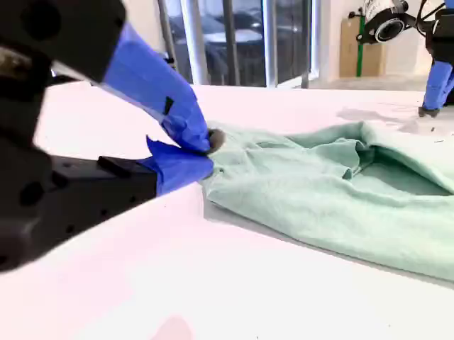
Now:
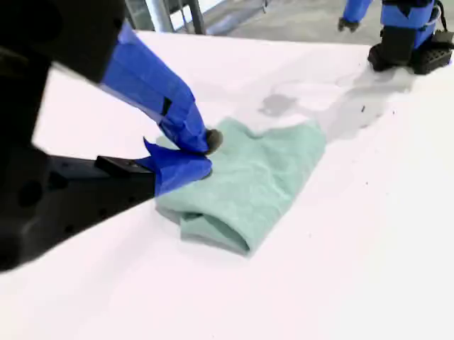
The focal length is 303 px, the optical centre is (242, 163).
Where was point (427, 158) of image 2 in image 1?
out of view
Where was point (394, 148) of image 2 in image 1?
out of view
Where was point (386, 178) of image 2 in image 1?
out of view
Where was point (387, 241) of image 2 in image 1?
out of view
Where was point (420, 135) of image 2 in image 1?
out of view
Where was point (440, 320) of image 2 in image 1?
out of view
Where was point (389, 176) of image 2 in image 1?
out of view
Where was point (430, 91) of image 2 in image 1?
out of view
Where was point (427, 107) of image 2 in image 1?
out of view
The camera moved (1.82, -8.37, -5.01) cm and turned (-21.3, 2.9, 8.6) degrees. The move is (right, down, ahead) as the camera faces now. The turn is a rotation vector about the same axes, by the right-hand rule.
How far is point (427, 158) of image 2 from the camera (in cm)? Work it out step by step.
Same point in image 1: out of view, so can't triangulate
Estimated depth: about 21.1 cm
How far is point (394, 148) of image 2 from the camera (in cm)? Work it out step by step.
Same point in image 1: out of view, so can't triangulate
Estimated depth: about 22.2 cm
